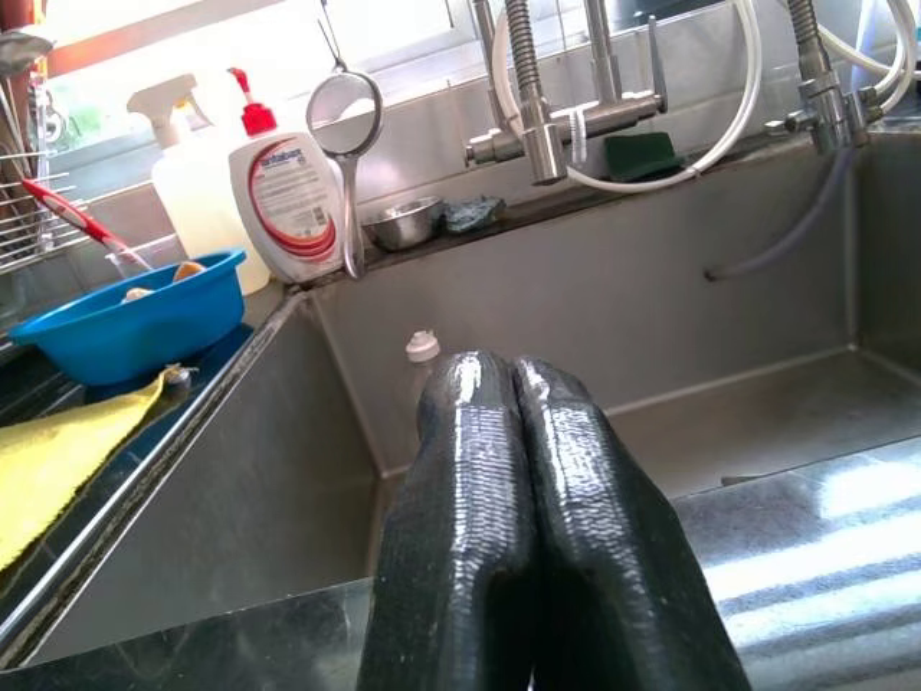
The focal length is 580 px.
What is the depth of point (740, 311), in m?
0.59
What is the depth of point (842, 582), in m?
0.11
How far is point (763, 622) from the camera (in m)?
0.11
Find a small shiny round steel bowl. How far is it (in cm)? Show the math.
Position in the image: (397, 229)
Edge pixels: (370, 238), (443, 213)
Size in the image = √((443 − 370)² + (238 − 213)²) = 77 px
Physical size ≈ 7.5 cm
Distance from the camera = focal length × physical size ÷ size in the image = 580 × 7.5 ÷ 77 = 56.5 cm
